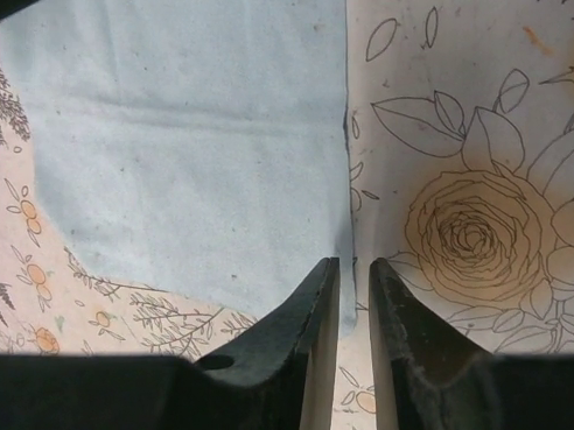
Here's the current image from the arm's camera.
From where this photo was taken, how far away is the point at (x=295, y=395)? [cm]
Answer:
6.2 cm
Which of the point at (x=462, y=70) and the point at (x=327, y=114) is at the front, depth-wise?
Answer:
The point at (x=462, y=70)
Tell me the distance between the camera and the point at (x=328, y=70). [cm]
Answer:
13.4 cm
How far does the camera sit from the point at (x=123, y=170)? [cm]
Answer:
19.5 cm
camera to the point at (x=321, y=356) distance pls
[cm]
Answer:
9.4 cm
